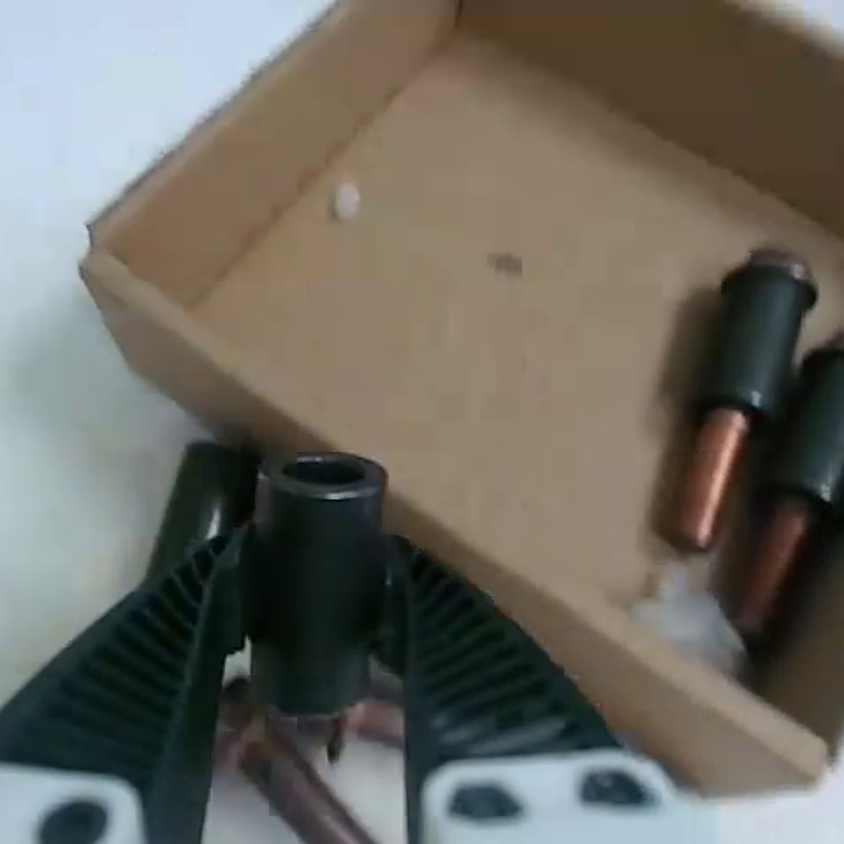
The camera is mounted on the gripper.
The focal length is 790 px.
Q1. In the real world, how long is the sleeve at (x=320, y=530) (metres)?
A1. 0.040

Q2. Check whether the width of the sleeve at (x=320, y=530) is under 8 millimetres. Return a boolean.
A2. False

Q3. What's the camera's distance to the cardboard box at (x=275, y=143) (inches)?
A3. 7.7

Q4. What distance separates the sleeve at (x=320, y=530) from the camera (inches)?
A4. 4.4

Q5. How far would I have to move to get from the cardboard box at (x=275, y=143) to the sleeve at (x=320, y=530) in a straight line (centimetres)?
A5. 12.0

